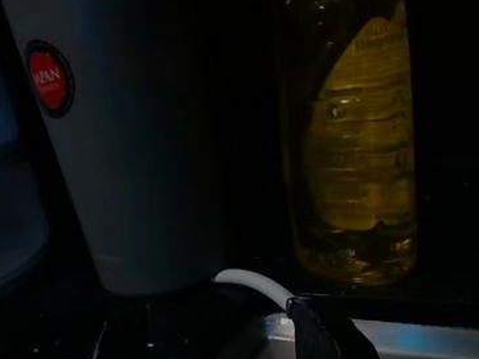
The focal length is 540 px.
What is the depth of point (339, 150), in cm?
33.5
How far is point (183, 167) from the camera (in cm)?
35.2
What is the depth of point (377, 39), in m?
0.298
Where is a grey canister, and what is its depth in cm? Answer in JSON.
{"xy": [102, 31], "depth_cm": 31.5}
